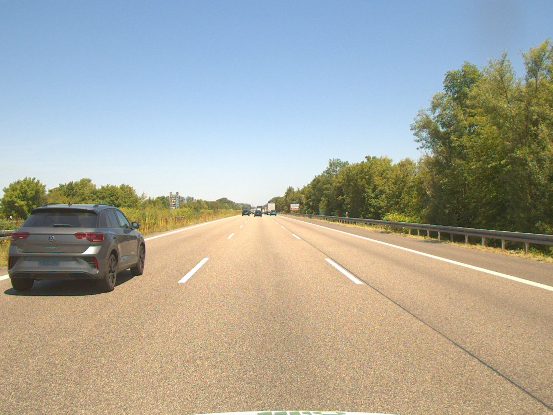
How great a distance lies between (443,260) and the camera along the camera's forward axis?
17.9m

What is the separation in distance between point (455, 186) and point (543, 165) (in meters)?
9.61

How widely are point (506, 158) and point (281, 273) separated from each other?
22480 millimetres

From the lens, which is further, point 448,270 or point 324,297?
point 448,270

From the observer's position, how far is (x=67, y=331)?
7.04 m

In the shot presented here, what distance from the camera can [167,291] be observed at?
10562 mm

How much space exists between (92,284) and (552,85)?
90.1ft

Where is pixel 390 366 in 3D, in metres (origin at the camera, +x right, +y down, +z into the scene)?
(1.13, 1.51, 5.56)

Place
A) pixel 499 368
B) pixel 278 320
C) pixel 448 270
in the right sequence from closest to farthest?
pixel 499 368 → pixel 278 320 → pixel 448 270

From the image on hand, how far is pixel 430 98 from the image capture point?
35826 mm

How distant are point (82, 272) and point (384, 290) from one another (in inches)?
221

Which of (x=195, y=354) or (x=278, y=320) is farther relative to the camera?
(x=278, y=320)

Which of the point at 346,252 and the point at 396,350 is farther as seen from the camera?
the point at 346,252

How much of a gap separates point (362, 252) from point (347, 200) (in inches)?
2097

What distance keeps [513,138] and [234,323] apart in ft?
73.1

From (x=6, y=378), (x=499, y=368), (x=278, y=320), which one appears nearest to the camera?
(x=6, y=378)

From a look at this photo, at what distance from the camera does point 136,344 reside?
6.33 m

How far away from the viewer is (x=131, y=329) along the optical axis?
7214mm

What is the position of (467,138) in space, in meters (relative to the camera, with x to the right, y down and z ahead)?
(11.69, -4.05, 34.28)

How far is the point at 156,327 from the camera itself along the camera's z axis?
7297 millimetres

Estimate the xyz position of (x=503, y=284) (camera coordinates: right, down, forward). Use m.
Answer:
(4.87, 1.57, 12.05)

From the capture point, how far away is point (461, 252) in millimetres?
21106

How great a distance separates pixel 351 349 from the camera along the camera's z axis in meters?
6.25
